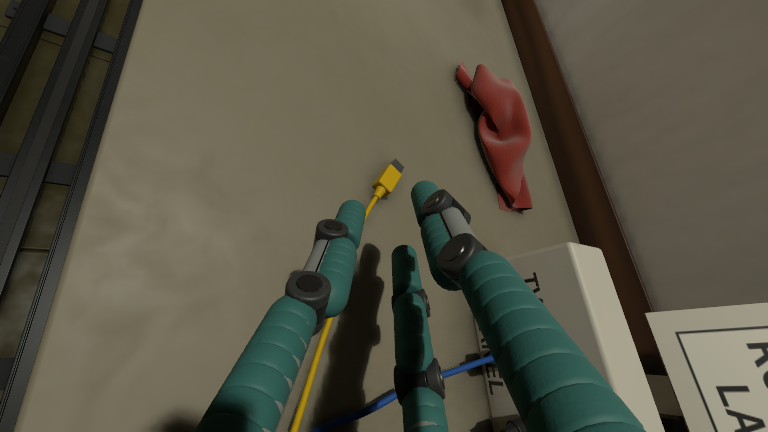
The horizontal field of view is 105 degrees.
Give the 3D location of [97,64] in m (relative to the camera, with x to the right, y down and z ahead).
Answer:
(-0.870, -0.460, 0.899)

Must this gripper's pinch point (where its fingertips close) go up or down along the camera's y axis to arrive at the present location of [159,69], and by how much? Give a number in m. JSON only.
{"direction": "up", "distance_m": 0.098}

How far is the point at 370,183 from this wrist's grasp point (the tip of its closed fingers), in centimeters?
9.5

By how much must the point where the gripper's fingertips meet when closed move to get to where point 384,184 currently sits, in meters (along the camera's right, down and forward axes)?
(-0.005, -0.034, 0.077)

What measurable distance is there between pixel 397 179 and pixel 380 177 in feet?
0.056

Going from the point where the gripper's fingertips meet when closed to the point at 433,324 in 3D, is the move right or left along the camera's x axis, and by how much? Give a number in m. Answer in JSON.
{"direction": "right", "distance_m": 0.035}

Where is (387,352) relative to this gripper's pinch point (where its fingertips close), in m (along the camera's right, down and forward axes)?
(-0.003, 0.088, 0.042)

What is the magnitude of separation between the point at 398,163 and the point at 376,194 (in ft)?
0.145

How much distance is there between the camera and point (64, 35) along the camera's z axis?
0.864 meters

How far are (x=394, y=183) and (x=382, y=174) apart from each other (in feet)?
0.042

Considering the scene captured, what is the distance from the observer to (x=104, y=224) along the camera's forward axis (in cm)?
14.1

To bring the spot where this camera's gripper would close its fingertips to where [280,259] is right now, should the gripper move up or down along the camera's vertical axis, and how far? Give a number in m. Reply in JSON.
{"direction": "down", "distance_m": 0.019}

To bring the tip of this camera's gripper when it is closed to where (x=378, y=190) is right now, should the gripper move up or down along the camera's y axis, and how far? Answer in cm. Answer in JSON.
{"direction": "up", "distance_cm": 2.9}

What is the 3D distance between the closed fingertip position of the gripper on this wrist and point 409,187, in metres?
0.121

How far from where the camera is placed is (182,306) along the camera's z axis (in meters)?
0.149

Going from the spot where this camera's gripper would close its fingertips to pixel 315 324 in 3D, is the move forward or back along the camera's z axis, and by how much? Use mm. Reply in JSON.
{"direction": "back", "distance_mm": 74}

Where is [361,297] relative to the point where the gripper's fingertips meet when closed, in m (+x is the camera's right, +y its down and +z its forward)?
(-0.022, 0.050, 0.044)

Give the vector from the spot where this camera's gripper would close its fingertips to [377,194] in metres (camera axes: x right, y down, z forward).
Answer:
(-0.011, -0.026, 0.074)

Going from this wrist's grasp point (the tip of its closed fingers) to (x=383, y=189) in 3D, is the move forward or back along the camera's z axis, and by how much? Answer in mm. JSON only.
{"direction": "forward", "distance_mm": 78}

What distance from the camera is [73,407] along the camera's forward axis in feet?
0.385
